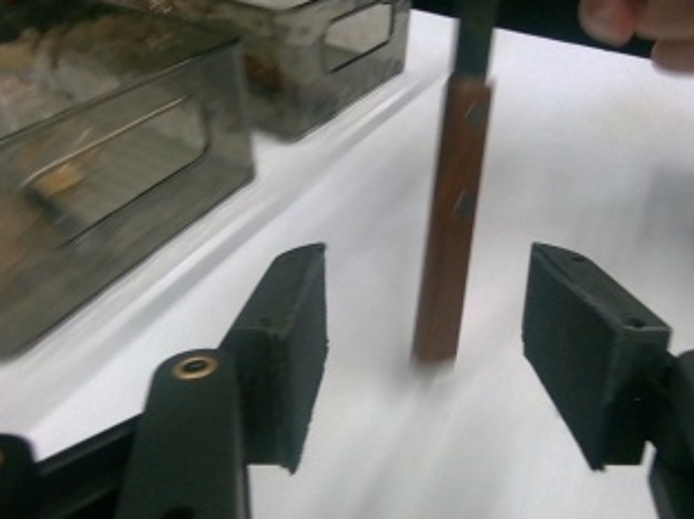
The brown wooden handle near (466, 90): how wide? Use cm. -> 1.3cm
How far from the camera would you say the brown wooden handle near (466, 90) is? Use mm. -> 137mm
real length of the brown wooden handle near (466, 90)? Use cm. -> 9.4cm
